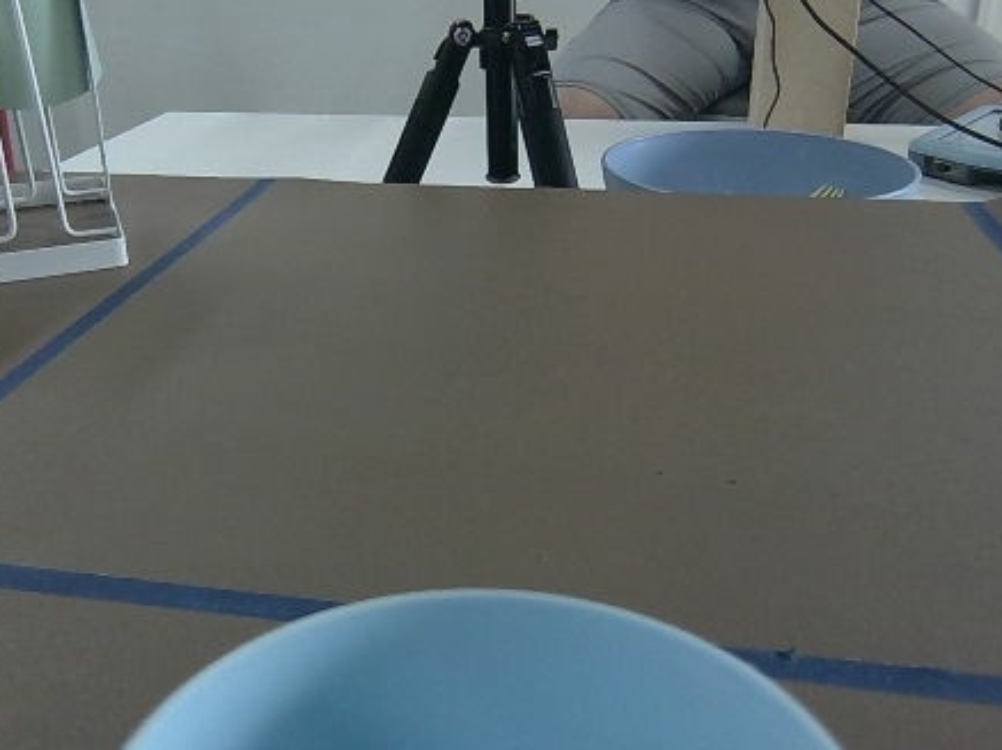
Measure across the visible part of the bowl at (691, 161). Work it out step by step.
Actual size: about 19.7 cm
Edges: (604, 158), (915, 166)
Apparent size = sqrt((915 - 604)^2 + (166 - 158)^2) = 311 px
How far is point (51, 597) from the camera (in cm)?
28.0
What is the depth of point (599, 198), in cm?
60.2
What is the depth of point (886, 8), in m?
1.41
